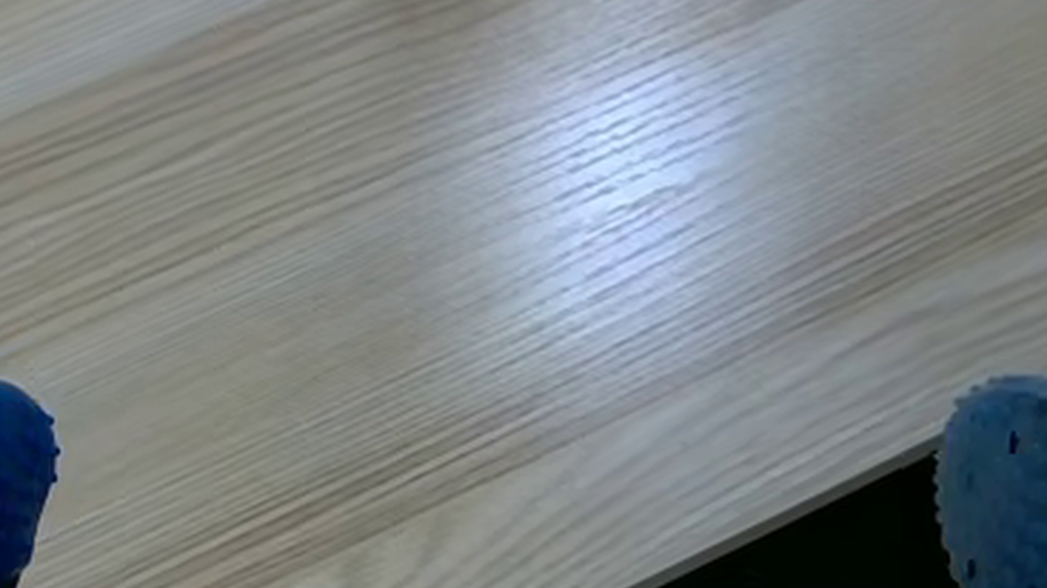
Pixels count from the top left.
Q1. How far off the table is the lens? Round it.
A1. Approx. 25 centimeters

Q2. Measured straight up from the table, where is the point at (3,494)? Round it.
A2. Approx. 16 centimeters

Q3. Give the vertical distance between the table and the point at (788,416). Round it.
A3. Approx. 0 centimeters

